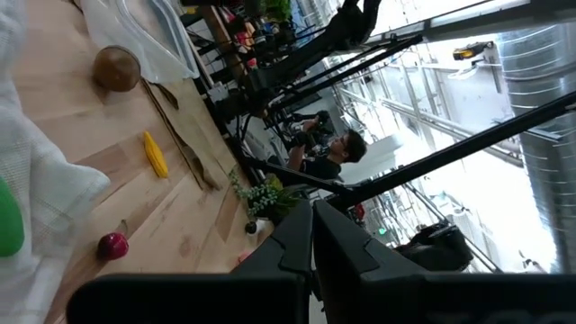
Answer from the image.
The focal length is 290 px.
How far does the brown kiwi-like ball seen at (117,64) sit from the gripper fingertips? Around 351 millimeters
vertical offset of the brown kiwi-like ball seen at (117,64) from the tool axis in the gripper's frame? Up 50 millimeters
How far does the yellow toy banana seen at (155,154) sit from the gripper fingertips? Around 336 millimeters
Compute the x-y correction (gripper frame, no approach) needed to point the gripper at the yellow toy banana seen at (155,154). Left 190 millimeters, down 64 millimeters
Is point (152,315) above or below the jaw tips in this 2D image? Below
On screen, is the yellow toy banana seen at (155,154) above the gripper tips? Yes
